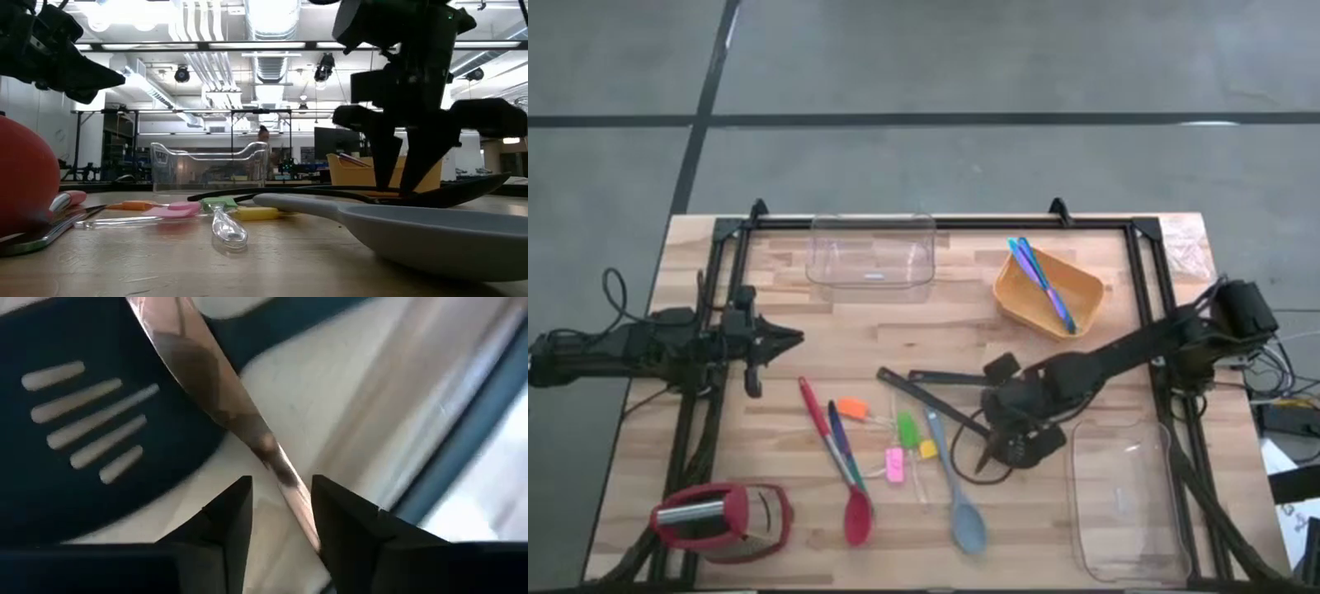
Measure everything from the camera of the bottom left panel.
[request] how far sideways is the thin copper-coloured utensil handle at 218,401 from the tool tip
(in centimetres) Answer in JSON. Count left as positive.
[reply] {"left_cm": 3}
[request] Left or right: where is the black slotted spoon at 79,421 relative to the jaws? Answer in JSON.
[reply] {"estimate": "left"}
